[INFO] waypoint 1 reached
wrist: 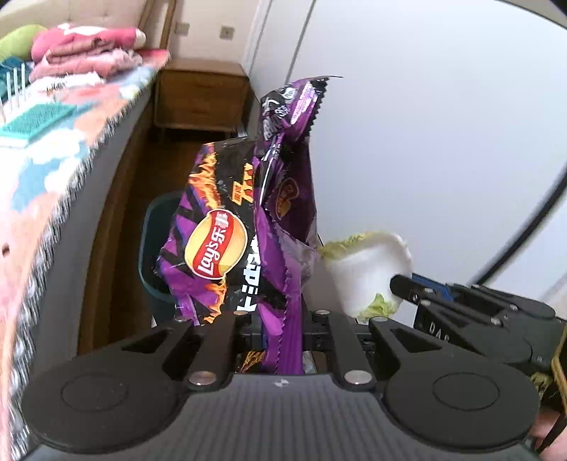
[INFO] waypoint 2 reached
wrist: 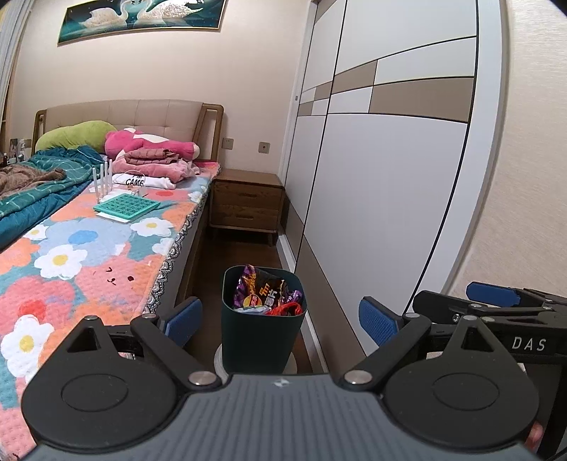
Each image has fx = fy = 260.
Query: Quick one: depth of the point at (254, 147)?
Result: 1895 millimeters
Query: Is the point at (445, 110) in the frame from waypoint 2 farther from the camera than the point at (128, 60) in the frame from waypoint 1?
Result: nope
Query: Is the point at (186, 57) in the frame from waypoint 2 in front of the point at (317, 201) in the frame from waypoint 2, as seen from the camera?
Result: nope
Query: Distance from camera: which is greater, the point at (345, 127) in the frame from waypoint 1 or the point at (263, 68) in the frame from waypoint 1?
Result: the point at (263, 68) in the frame from waypoint 1
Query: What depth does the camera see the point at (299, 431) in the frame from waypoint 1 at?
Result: 44 millimeters
